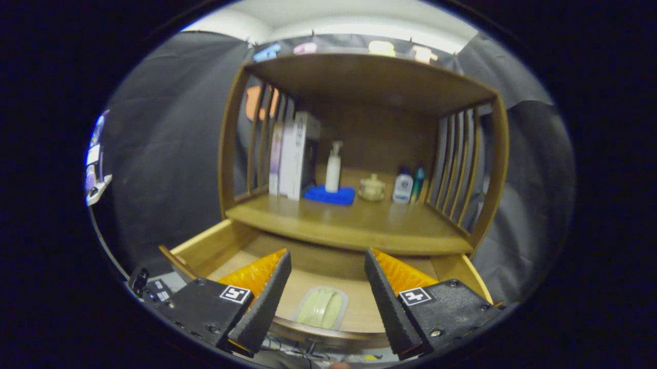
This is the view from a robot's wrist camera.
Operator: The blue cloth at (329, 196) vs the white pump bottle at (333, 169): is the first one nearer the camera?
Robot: yes
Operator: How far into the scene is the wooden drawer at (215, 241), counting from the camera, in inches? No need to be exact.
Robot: 10 inches.
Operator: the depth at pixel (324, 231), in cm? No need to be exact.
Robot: 30 centimeters.
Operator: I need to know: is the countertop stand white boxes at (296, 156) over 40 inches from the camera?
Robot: no
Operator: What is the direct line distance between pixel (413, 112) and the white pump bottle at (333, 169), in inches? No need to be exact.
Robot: Just about 15 inches.
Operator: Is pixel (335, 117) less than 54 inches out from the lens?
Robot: yes
